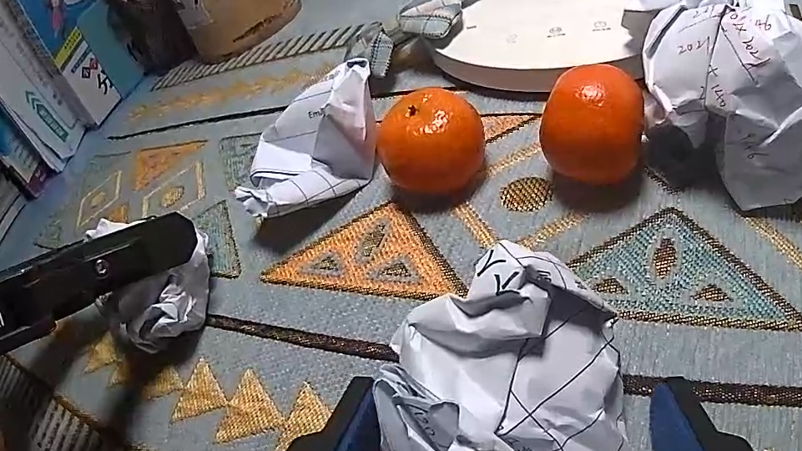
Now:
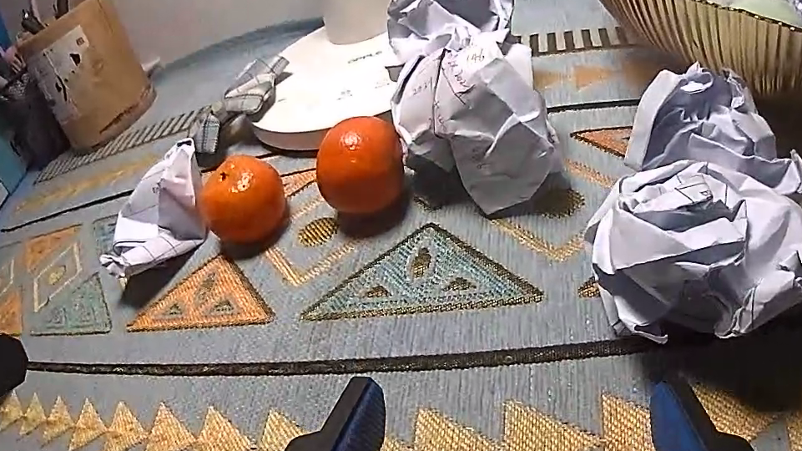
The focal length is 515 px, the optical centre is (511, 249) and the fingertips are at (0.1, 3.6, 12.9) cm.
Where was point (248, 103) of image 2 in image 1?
[432, 25]
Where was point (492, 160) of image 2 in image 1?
[768, 152]
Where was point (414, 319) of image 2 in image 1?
[658, 329]
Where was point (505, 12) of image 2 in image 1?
out of view
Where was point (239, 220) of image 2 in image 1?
[431, 167]
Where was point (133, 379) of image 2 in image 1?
[267, 344]
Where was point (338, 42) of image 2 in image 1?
out of view
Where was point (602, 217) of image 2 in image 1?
out of view
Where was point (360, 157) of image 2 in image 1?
[606, 117]
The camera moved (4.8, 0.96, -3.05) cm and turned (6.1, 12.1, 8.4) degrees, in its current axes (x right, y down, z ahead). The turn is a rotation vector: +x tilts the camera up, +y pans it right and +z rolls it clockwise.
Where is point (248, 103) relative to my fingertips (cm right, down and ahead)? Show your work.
Same point in image 1: (432, 25)
Lens distortion: too large to triangulate
Depth ≈ 24.5 cm
Right of the camera ≈ -14.3 cm
Down from the camera ≈ -8.0 cm
From the fingertips = (right, down, depth) - fingertips = (-14.3, -8.0, 24.5) - (0.1, 3.6, 12.9) = (-14.4, -11.6, 11.6) cm
Would the fingertips close on that exact spot? no
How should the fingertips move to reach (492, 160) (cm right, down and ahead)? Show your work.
Same point in image 1: (768, 152)
Lens distortion: too large to triangulate
Depth ≈ 18.0 cm
Right of the camera = (x - centre x) · depth / focal length = (492 - 511) · 18.0 / 515 = -0.7 cm
Down from the camera = (y - centre y) · depth / focal length = (160 - 249) · 18.0 / 515 = -3.1 cm
From the fingertips = (right, down, depth) - fingertips = (-0.7, -3.1, 18.0) - (0.1, 3.6, 12.9) = (-0.8, -6.7, 5.1) cm
Would the fingertips close on that exact spot? no
